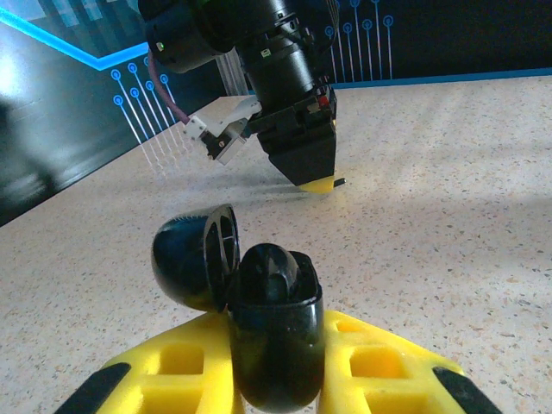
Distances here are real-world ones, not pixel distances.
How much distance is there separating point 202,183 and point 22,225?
0.265 m

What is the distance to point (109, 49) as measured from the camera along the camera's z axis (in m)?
0.571

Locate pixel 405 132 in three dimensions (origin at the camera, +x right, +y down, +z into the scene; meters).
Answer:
(0.157, -0.090, 0.405)

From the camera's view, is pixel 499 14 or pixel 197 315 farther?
pixel 499 14

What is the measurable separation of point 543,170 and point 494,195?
0.054m

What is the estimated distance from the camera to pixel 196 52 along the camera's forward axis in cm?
28.4

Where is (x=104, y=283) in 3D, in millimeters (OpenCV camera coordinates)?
(-158, 71, 307)

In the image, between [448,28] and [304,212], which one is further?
[448,28]

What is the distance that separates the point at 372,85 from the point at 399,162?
0.304 meters

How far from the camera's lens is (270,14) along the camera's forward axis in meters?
0.249

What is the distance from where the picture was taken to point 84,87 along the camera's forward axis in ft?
1.789

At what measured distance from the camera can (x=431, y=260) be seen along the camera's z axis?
235 mm

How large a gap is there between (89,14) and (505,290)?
663mm

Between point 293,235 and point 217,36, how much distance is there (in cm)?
18.0

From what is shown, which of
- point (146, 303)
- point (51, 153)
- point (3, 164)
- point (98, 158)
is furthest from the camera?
point (98, 158)

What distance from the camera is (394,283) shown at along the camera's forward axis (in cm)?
22.7

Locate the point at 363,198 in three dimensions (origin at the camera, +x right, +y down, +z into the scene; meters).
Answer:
(0.082, -0.007, 0.316)

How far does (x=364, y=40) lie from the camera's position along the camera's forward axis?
596 millimetres

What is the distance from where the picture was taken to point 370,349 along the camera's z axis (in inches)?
2.69

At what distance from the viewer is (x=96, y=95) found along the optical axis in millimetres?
561

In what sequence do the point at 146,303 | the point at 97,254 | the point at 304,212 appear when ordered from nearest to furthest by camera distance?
the point at 146,303, the point at 304,212, the point at 97,254

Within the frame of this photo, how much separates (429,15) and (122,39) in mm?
517

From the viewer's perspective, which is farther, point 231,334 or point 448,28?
point 448,28
